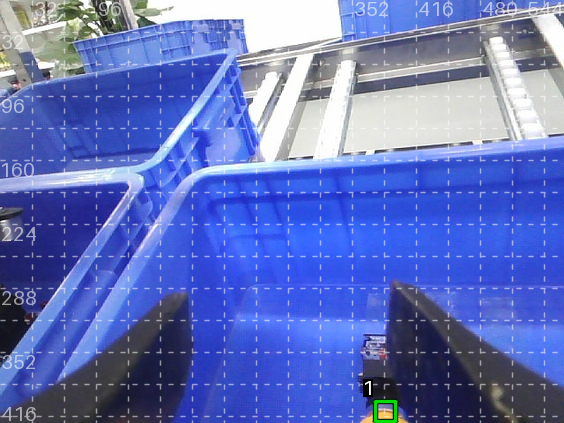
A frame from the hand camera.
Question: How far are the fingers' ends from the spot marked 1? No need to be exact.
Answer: ~268 millimeters

